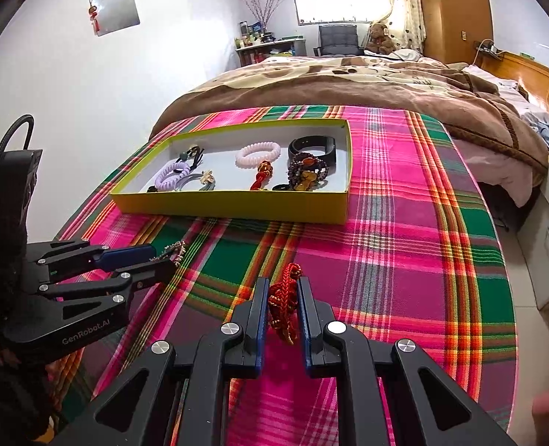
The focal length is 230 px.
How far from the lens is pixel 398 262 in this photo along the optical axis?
0.142 metres

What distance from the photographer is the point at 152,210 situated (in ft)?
0.748

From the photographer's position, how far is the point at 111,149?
1184 mm

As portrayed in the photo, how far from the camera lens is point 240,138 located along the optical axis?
30.2 cm

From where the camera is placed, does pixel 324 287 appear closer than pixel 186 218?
Yes

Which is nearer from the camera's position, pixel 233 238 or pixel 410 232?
pixel 410 232

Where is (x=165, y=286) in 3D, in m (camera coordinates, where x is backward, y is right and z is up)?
(-0.165, -0.088, -0.051)

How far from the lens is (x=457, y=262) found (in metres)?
0.127

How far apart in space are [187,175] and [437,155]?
0.317 metres

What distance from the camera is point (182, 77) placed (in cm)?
159.1

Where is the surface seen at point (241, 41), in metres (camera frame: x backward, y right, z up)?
(-2.098, -0.423, 2.216)

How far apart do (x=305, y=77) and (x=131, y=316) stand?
0.928m

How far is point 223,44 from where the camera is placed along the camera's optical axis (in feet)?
6.281

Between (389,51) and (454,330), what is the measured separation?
279.2 cm

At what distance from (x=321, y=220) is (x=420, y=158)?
6.46 inches

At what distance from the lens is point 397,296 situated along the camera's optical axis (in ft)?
0.411

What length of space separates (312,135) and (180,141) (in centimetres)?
21.0

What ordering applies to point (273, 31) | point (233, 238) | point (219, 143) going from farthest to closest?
1. point (273, 31)
2. point (219, 143)
3. point (233, 238)

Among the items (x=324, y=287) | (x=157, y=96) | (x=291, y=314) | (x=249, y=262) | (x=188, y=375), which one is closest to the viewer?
(x=188, y=375)

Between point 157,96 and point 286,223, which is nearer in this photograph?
point 286,223

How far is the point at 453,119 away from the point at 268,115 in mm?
608

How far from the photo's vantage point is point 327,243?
6.55 inches

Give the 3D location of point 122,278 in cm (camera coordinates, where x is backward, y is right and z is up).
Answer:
(-12.3, -10.1, -3.6)
